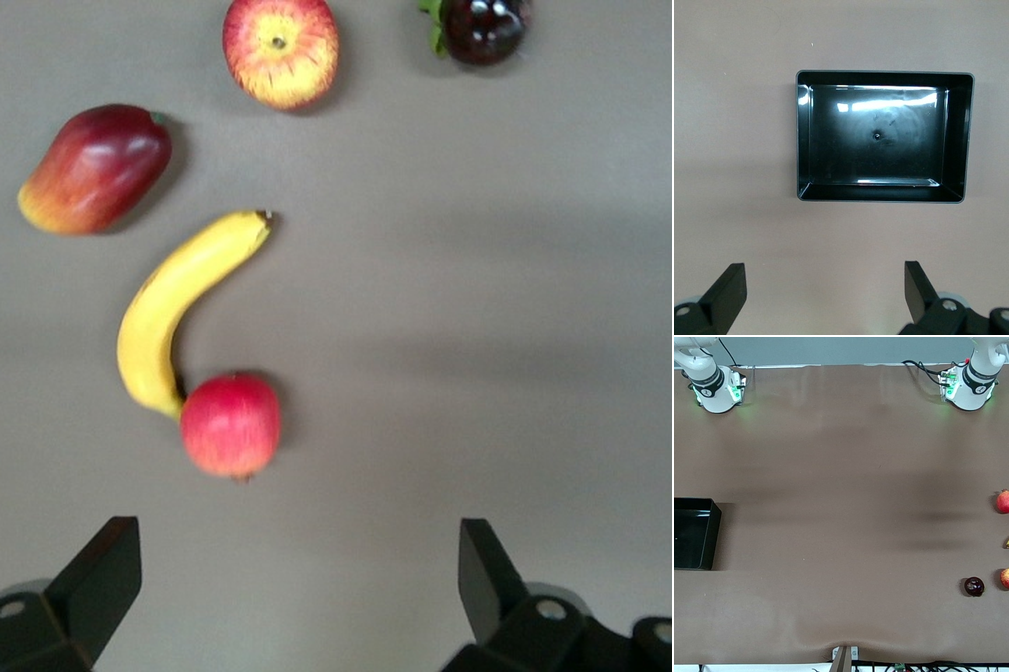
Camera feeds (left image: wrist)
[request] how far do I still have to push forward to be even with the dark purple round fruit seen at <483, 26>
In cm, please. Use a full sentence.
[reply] Only counting the approach direction, the dark purple round fruit seen at <483, 26> is forward of the fingertip plane by 18.4 cm.
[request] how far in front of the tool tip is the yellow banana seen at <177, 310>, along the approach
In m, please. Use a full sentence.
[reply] Measured along the approach axis, the fingertips are short of the yellow banana seen at <177, 310> by 0.251 m.
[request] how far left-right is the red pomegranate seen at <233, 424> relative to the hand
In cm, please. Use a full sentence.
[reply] In the left-right direction, the red pomegranate seen at <233, 424> is displaced from the claw by 6.4 cm to the left.
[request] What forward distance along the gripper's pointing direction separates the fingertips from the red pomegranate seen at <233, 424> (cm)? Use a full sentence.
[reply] For the fingertips to be even with the red pomegranate seen at <233, 424>, the arm must advance 23.3 cm.
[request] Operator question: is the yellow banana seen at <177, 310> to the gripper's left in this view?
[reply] yep
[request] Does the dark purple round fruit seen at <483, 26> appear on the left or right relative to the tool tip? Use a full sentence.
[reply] The dark purple round fruit seen at <483, 26> is positioned to the gripper's right.
